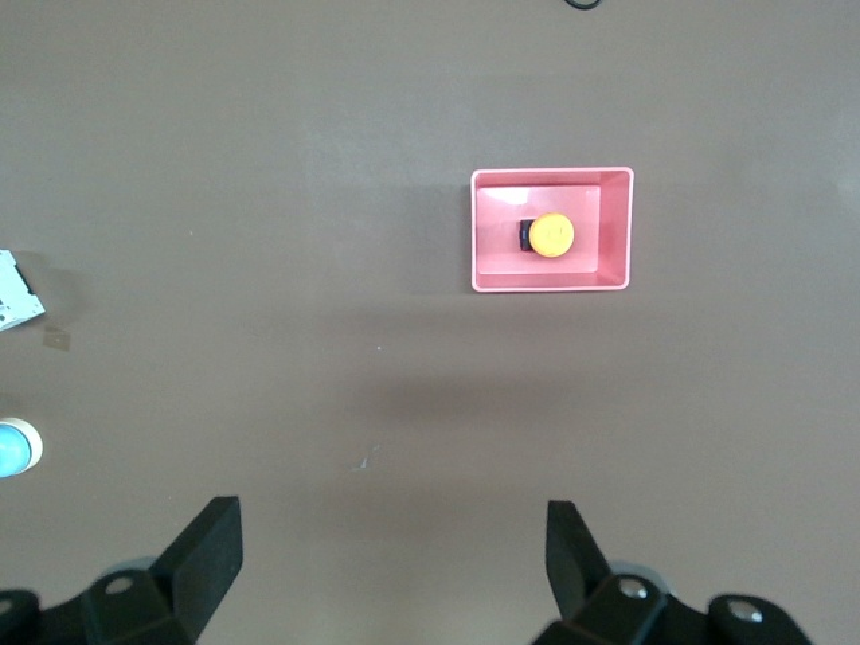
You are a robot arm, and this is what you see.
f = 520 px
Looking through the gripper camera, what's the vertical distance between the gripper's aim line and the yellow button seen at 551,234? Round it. 10 centimeters up.
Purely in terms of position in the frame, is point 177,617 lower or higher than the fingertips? Lower.
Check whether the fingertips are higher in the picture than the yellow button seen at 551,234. No.
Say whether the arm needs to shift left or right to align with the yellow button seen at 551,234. Right.
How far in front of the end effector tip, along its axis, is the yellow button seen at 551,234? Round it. 31 centimeters.
